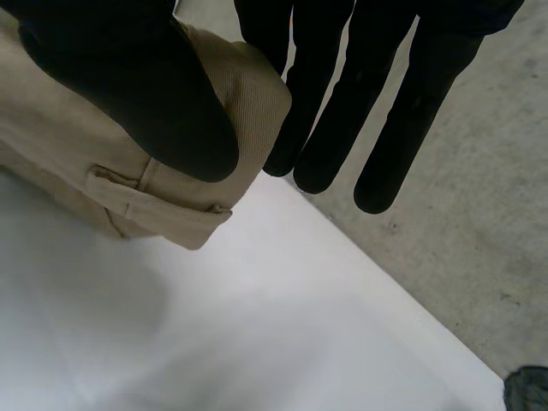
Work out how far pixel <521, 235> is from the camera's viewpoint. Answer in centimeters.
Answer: 52.1 cm or so.
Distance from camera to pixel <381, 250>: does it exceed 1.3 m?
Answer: No.
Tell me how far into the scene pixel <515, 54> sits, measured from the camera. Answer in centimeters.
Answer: Pixel <515, 54> sits about 51.4 cm away.
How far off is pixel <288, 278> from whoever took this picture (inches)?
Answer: About 16.4 in from the camera.
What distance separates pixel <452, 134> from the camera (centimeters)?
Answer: Maybe 56.6 cm.
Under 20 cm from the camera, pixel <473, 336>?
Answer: No.
